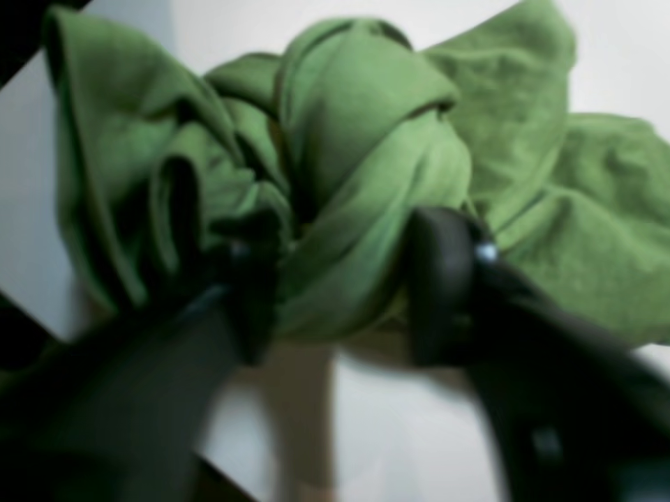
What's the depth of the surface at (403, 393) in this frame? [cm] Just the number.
17.0
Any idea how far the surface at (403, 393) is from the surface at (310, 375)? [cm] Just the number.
4.3
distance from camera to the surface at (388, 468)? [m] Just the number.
0.164
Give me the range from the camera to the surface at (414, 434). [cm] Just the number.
16.6
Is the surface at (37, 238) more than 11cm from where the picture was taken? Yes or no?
Yes
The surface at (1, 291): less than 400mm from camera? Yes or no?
Yes
